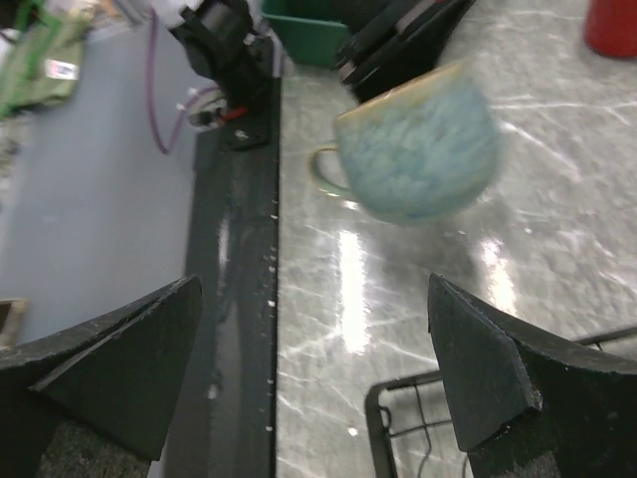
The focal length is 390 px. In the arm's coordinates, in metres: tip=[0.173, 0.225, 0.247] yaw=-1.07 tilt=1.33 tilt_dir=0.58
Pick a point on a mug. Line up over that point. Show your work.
Mug: pixel (416, 148)
Where the gripper would land: (402, 364)
Gap right in the picture ≈ 0.041 m
Gap up in the picture ≈ 0.092 m
Picture right, in the arm's axes = (cos(yaw), sin(yaw)) = (cos(-1.07), sin(-1.07)) = (0.480, -0.877)
Picture up, in the arm's axes = (-sin(yaw), cos(yaw)) = (0.877, 0.480)
Move = gap right * picture right + gap up * picture up = 0.041 * (0.480, -0.877) + 0.092 * (0.877, 0.480) = (0.100, 0.008) m
New position = tip + move = (0.173, 0.225) + (0.100, 0.008) = (0.273, 0.233) m
Length of the move = sqrt(0.100^2 + 0.008^2) = 0.100 m
Lined up already (within 0.02 m)? 0.100 >= 0.02, so no
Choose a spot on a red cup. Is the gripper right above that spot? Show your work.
Red cup: pixel (611, 20)
Where the gripper would land: (402, 364)
Gap right in the picture ≈ 0.234 m
Gap up in the picture ≈ 0.307 m
Picture right, in the arm's axes = (cos(yaw), sin(yaw)) = (cos(-1.07), sin(-1.07)) = (0.480, -0.877)
Picture up, in the arm's axes = (-sin(yaw), cos(yaw)) = (0.877, 0.480)
Move = gap right * picture right + gap up * picture up = 0.234 * (0.480, -0.877) + 0.307 * (0.877, 0.480) = (0.382, -0.058) m
New position = tip + move = (0.173, 0.225) + (0.382, -0.058) = (0.555, 0.167) m
Length of the move = sqrt(0.382^2 + (-0.058)^2) = 0.386 m
Lined up (within 0.02 m)? 0.386 >= 0.02, so no
